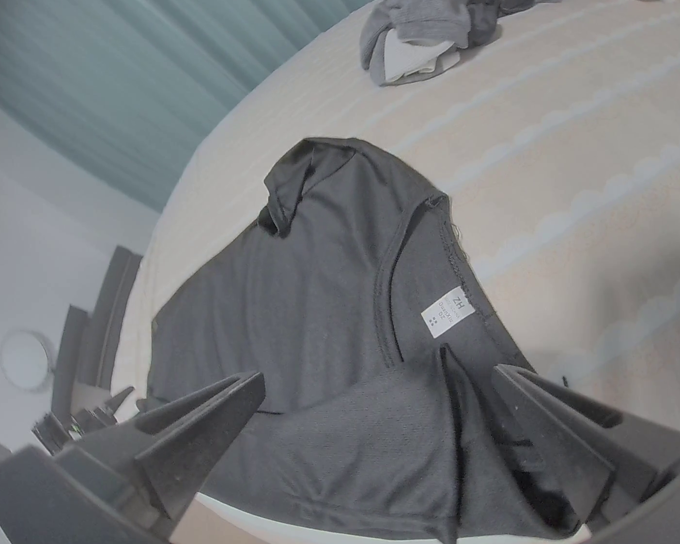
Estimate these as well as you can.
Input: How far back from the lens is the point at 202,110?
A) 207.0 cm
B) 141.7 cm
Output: B)
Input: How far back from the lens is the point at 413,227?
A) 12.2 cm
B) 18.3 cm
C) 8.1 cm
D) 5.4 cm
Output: B)
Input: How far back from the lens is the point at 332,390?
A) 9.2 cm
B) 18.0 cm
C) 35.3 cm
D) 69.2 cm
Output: B)
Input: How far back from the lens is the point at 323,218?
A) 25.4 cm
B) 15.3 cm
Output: A)
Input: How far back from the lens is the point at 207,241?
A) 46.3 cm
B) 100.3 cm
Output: A)
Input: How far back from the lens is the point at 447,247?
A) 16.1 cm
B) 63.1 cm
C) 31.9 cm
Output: A)
